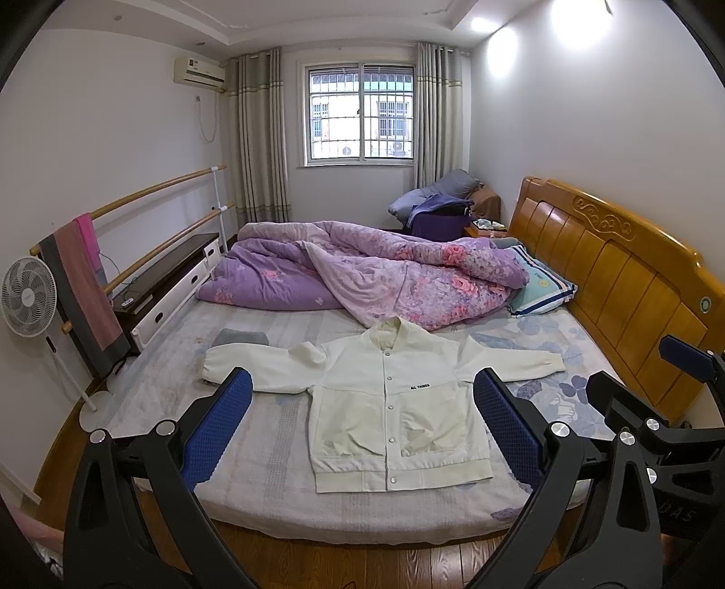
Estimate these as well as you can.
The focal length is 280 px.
Q1. Point 351,82 — depth in feet? Tell me briefly.
A1. Depth: 9.1 feet.

Q2. How much distance separates the camera from the white jacket at 390,408 in feet? Tell me briefly.
A2. Close to 2.5 feet.

Q3. Depth of the bed at 254,453 from the viewer in feet? Tell me briefly.
A3. I'd estimate 2.1 feet.

